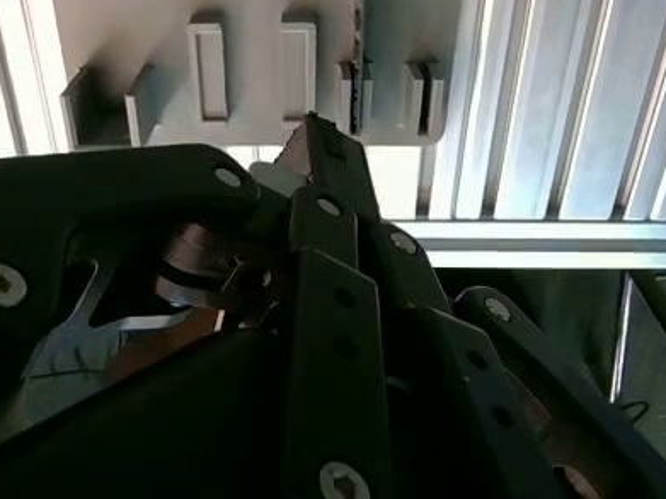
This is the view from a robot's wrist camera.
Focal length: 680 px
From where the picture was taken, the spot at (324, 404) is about 8.0cm away.
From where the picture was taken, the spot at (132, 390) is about 7.5cm away.
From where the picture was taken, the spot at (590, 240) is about 43.4cm away.
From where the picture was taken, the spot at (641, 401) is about 153.5cm away.
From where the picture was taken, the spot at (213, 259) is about 11.5cm away.
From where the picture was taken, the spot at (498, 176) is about 40.7cm away.
